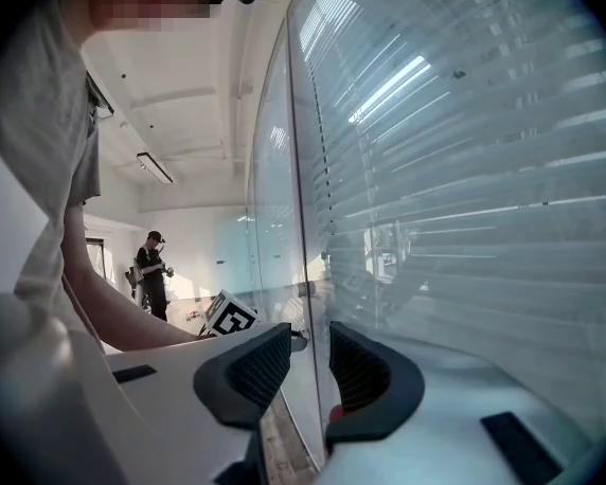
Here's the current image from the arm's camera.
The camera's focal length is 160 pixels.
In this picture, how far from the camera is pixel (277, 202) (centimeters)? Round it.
58 centimeters

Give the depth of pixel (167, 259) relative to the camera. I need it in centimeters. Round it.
349 centimeters

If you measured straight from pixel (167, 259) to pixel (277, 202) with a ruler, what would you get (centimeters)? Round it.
452 centimeters

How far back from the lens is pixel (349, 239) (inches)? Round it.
9 inches

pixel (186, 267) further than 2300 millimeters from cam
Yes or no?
yes

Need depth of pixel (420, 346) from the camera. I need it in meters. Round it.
0.11 meters

